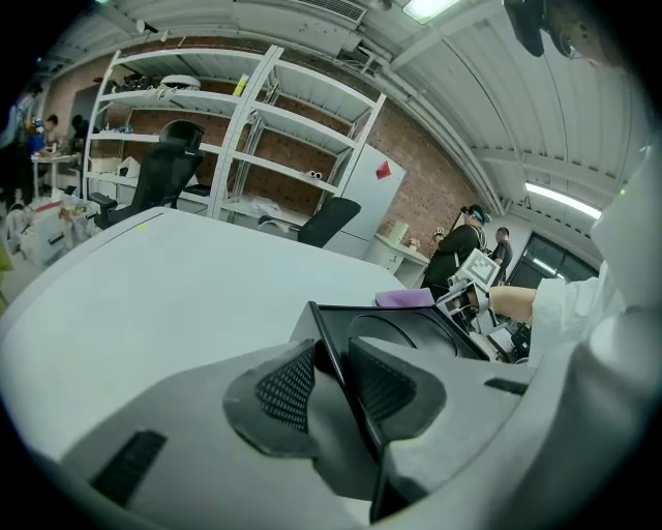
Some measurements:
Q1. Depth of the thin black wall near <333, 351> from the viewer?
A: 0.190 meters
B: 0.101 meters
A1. B

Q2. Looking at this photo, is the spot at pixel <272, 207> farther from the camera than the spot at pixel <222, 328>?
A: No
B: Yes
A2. B

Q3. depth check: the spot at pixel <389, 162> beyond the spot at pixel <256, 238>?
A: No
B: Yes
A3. B

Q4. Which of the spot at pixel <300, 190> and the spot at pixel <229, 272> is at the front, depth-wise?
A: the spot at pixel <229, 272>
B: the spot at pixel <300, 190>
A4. A

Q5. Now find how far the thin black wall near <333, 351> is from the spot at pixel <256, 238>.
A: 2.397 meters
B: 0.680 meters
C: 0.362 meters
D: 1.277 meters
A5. C

